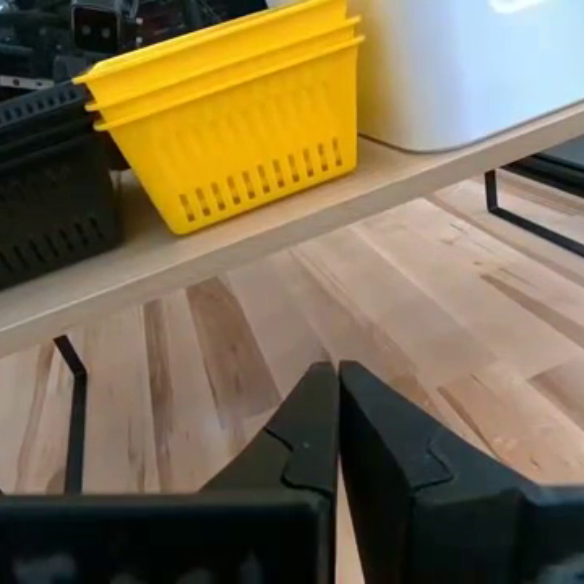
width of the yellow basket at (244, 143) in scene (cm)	5.6
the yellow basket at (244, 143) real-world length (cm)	9.9
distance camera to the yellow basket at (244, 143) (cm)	22.4
